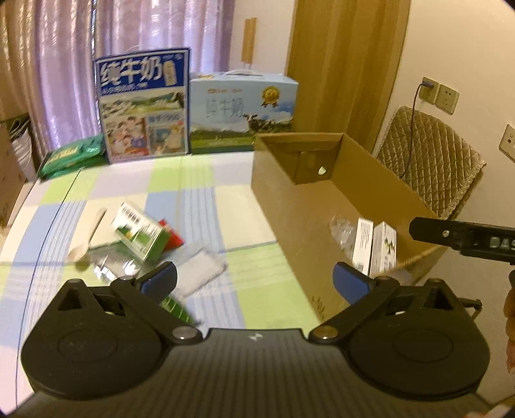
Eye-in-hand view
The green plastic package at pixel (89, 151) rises 58 millimetres from the work surface.
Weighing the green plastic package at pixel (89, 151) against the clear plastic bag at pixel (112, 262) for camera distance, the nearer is the clear plastic bag.
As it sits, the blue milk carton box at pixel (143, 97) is 268 millimetres tall.
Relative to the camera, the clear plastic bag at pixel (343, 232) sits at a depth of 419 millimetres.
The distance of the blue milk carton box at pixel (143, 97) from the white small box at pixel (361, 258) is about 543 millimetres.
